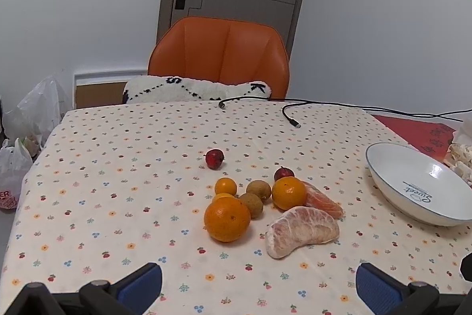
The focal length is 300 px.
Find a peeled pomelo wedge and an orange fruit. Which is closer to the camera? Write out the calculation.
Peeled pomelo wedge: at (299, 227), depth ≈ 29.7 cm
Orange fruit: at (226, 217), depth ≈ 26.4 cm
Comparison: 26.4 < 29.7
Closer to the camera: orange fruit
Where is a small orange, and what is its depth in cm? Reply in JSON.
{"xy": [224, 185], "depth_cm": 32.4}
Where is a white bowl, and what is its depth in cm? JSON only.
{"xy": [419, 185], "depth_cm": 44.6}
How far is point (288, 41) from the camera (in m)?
1.793
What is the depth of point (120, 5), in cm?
125.6
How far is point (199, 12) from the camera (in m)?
1.463
